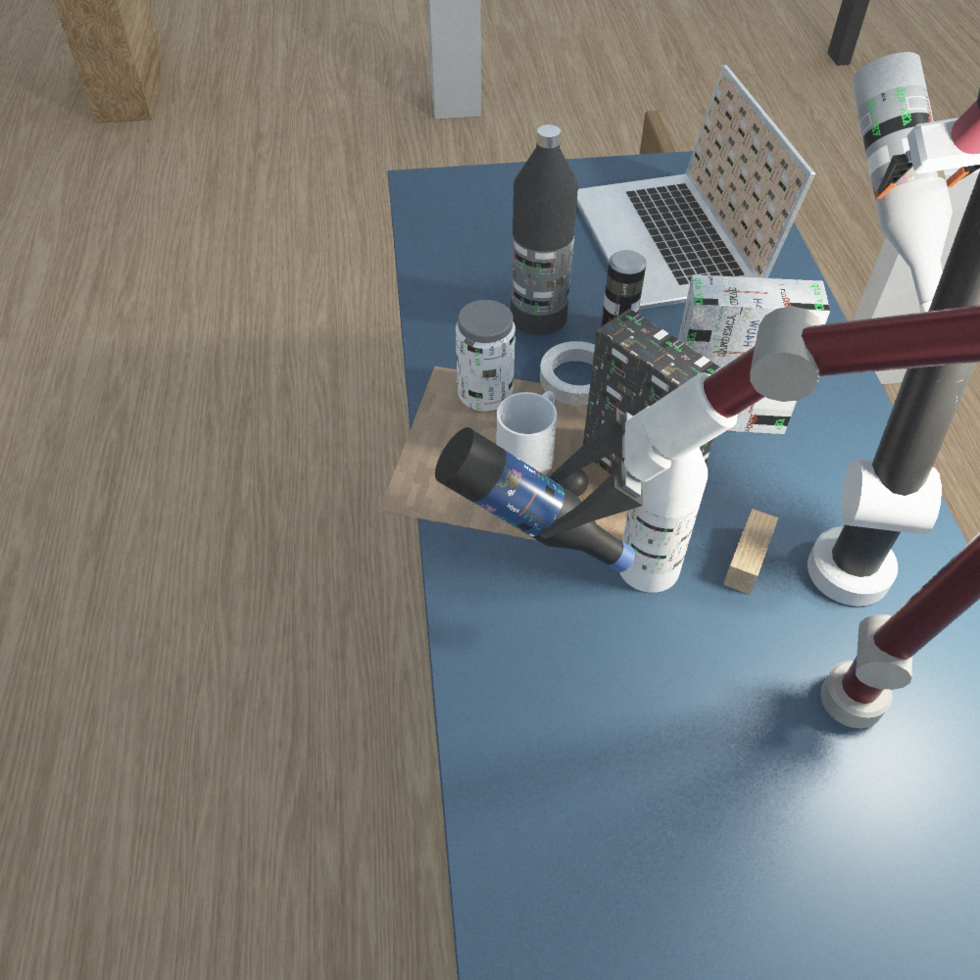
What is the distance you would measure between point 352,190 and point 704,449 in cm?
230.5

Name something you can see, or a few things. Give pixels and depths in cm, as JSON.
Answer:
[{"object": "bottle", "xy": [522, 497], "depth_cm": 88.9}, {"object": "laptop", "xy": [708, 202], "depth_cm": 160.0}]

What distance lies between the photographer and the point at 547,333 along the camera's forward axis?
141.1 cm

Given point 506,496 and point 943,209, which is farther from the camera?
point 943,209

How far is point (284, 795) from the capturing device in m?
1.81

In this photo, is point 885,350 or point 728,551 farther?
point 728,551

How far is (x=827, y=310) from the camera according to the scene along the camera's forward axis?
3.654ft

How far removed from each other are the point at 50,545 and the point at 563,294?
4.826 ft

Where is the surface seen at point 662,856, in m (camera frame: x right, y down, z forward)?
(0.173, 0.367, 0.929)

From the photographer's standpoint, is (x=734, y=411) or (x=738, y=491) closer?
(x=734, y=411)

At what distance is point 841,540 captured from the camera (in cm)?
108.6

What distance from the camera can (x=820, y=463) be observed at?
4.113ft

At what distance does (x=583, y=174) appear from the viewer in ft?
5.52

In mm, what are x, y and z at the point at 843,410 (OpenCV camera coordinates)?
(502, -113, 1316)

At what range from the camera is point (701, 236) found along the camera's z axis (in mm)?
1547

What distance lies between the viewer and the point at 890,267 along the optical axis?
2.22m

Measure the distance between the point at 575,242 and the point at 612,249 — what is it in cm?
6.9

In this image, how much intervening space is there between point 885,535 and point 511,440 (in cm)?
45.3
